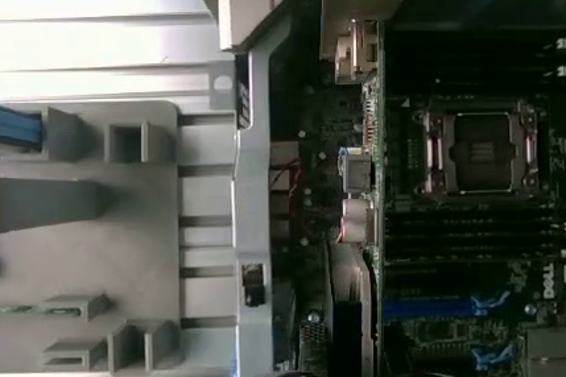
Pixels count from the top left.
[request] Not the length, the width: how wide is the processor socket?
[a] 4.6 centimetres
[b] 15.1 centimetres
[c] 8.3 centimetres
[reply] [c]
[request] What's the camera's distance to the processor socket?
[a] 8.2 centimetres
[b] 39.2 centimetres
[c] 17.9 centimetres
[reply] [b]
